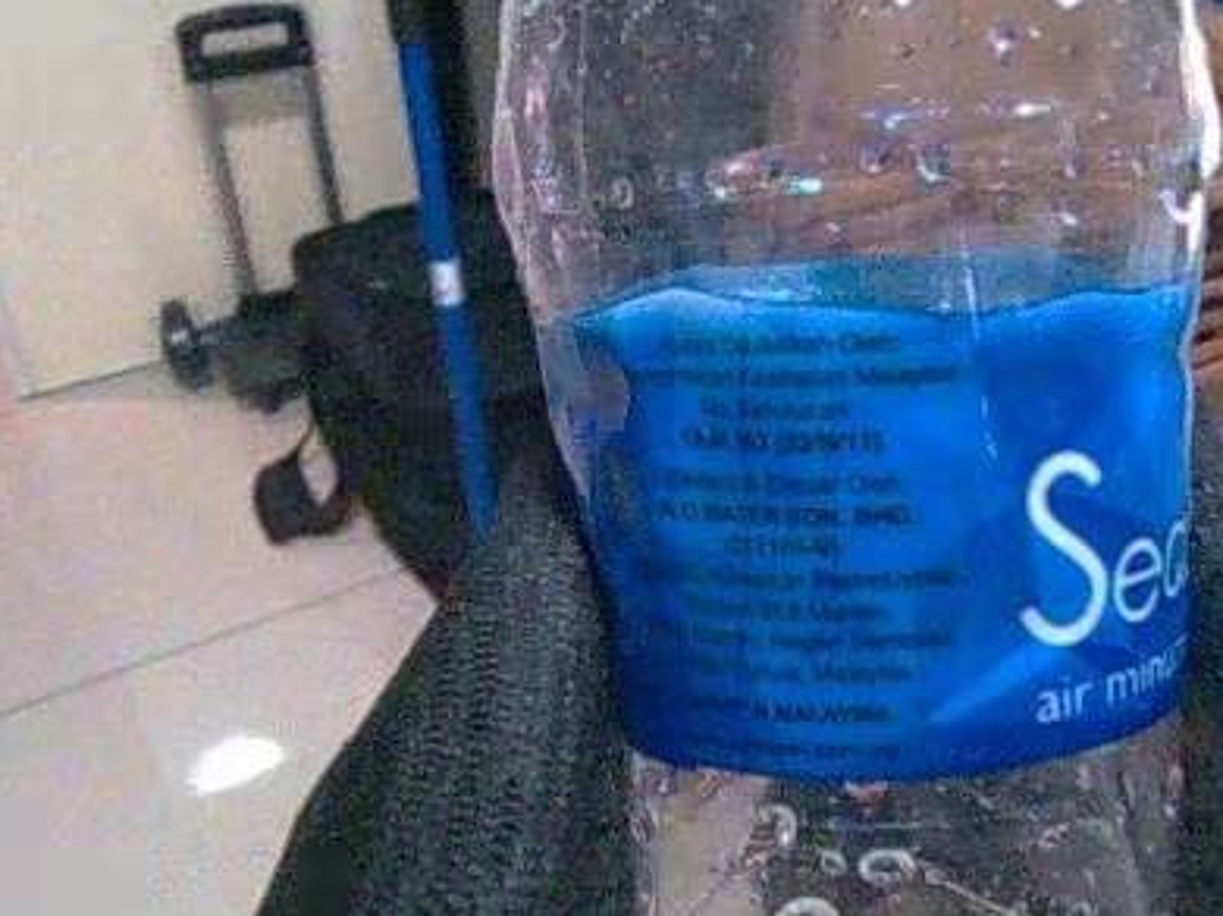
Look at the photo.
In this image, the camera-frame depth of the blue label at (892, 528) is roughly 3 inches.
